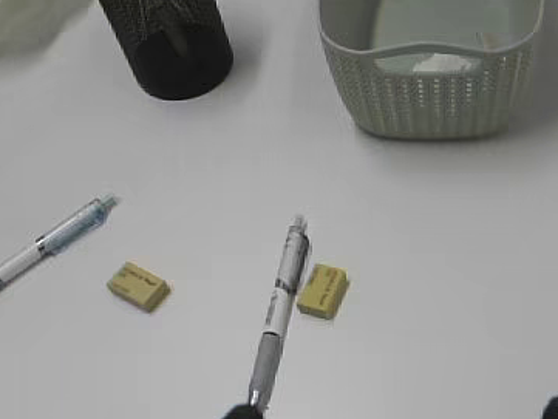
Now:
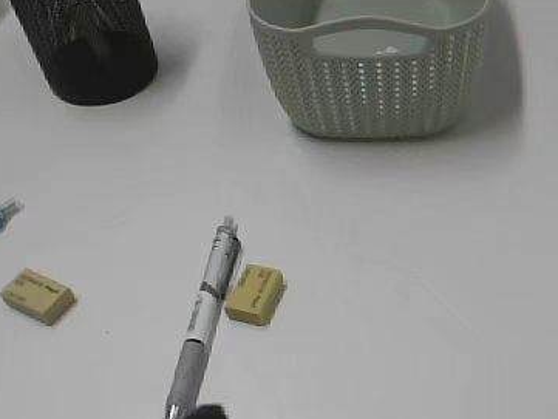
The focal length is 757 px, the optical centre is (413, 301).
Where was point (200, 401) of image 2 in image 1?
[276, 386]
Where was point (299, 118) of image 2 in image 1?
[362, 120]
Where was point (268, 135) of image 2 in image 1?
[333, 133]
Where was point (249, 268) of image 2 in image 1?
[318, 267]
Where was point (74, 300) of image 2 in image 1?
[169, 291]
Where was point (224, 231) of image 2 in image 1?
[295, 230]
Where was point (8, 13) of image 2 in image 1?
[94, 5]
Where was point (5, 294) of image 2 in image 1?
[111, 285]
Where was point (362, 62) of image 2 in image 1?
[421, 79]
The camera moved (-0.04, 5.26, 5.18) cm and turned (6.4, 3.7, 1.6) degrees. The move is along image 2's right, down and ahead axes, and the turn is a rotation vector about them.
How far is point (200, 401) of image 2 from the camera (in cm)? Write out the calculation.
Same point in image 1: (276, 386)
Lens distortion: small
Without the rotation = (276, 386) rotated by (-6.4, -3.7, -1.6) degrees = (225, 480)
Disparity in y = 480 − 401 = 79 px
Pixels from centre = 480 − 301 = 179 px
Depth = (focal length × move down − pixels from centre × move ahead) ÷ disparity = (757 × 5.26 − 179 × 5.18) ÷ 79 = (3981.82 − 927.22) ÷ 79 = 3054.6 ÷ 79 = 38.7 cm
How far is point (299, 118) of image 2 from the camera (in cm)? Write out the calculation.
Same point in image 1: (362, 120)
Lens distortion: small
Without the rotation = (362, 120) rotated by (-6.4, -3.7, -1.6) degrees = (310, 209)
Disparity in y = 209 − 118 = 91 px
Pixels from centre = 209 − 301 = -92 px
Depth = (focal length × move down − pixels from centre × move ahead) ÷ disparity = (757 × 5.26 − (-92) × 5.18) ÷ 91 = (3981.82 − (-476.56)) ÷ 91 = 4458.38 ÷ 91 = 49.0 cm
